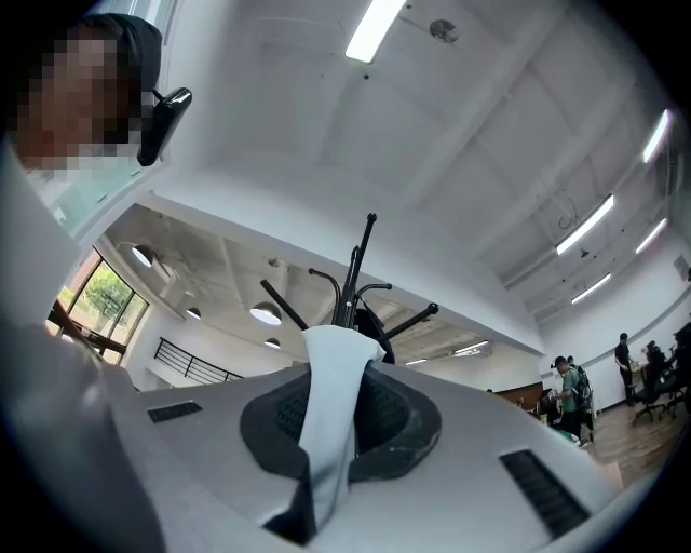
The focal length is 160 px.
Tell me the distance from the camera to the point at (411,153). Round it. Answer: 1.7m
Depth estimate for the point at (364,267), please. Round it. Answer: 1.2m
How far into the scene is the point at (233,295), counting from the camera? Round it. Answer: 4.5m
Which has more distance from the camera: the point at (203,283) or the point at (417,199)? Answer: the point at (203,283)
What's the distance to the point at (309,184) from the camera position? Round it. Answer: 1.6m
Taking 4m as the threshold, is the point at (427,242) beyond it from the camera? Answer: no
